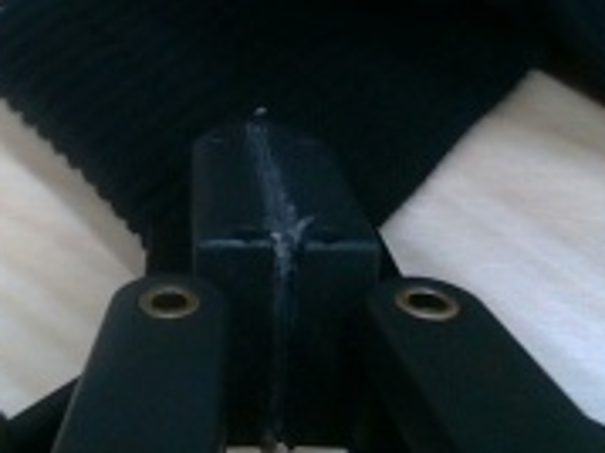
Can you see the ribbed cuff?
yes

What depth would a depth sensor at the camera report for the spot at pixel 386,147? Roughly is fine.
roughly 0.11 m

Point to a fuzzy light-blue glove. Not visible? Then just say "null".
null

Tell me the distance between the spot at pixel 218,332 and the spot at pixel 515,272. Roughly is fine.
roughly 0.07 m

